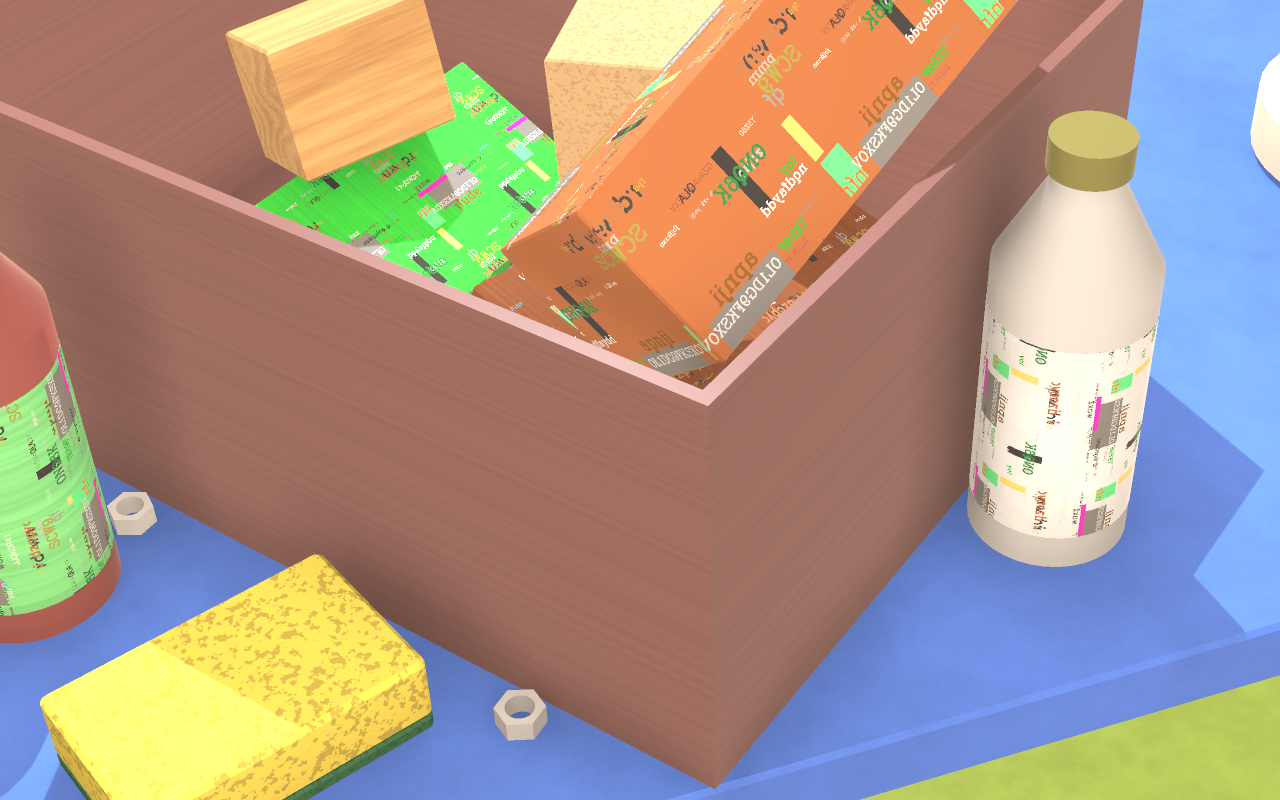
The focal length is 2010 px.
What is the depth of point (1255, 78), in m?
1.022
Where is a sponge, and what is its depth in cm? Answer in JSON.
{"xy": [246, 698], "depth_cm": 67.7}
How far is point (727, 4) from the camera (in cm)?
69.2
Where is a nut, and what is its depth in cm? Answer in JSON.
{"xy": [131, 506], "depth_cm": 79.8}
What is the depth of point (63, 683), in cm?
73.1
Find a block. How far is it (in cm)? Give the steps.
Position in the image: (340, 81)
Edges: (250, 110), (436, 48)
Span in pixels = √((436 − 250)² + (110 − 48)²) = 196 px
Physical span ≈ 8.3 cm
Distance from the camera = focal length × physical span / span in pixels = 2010 × 8.3 / 196 = 85.1 cm
